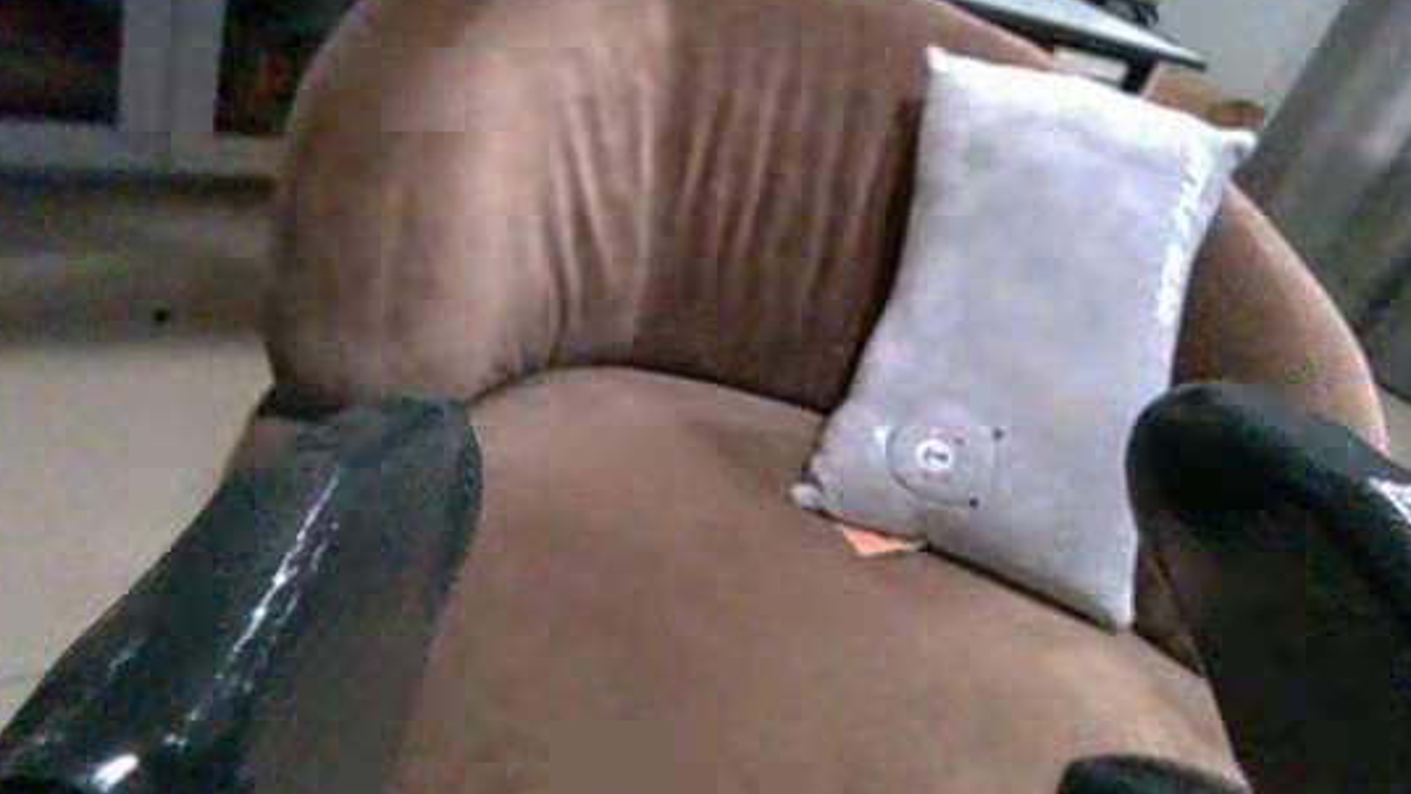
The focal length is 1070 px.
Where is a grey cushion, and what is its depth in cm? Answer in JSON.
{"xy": [1020, 345], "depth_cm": 81.4}
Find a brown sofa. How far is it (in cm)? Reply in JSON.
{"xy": [537, 209], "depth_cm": 82.7}
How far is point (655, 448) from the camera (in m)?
0.853
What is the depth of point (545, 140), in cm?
82.0
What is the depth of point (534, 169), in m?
0.816
